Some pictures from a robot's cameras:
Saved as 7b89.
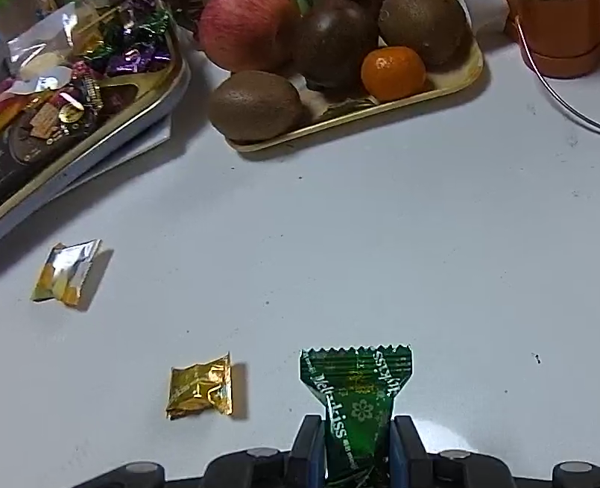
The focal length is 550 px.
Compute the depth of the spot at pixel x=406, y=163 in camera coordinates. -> 33.4 centimetres.
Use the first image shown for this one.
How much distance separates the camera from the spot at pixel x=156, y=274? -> 36.9 centimetres.
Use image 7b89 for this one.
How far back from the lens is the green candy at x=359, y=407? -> 13.3 centimetres.
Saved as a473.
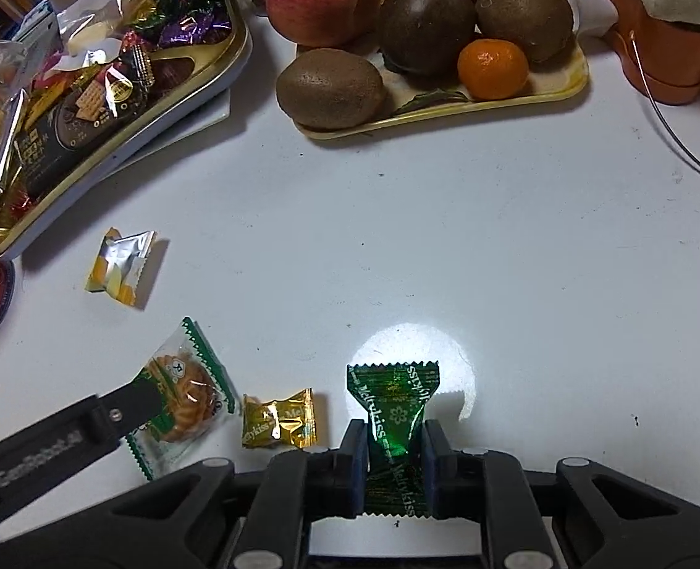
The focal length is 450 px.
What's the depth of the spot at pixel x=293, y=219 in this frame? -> 27.2 centimetres.
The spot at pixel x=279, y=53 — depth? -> 33.1 centimetres.
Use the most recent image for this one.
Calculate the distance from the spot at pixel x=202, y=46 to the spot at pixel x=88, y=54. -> 10.9 centimetres.
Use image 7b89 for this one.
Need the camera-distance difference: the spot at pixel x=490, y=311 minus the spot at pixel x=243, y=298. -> -6.5 centimetres.
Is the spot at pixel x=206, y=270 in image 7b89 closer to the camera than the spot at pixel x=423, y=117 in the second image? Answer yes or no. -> No.
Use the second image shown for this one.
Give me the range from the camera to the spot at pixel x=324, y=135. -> 26.8 centimetres.
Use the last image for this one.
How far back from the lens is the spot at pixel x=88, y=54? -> 28.8 centimetres.
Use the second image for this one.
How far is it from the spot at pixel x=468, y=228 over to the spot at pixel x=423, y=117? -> 7.2 centimetres.
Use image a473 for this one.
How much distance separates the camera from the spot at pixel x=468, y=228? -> 23.6 centimetres.
